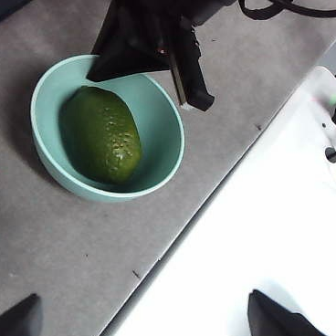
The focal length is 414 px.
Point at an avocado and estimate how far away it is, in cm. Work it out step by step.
Position in the image: (101, 133)
Opposite edges: (87, 87), (112, 184)
Span in pixels = √((112 − 87)² + (184 − 87)²) = 100 px
Real span ≈ 8.0 cm
Distance from the camera = focal length × real span ÷ span in pixels = 414 × 8.0 ÷ 100 = 33.1 cm
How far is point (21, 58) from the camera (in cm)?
35.8
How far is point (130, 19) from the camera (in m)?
0.291
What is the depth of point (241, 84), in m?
0.461
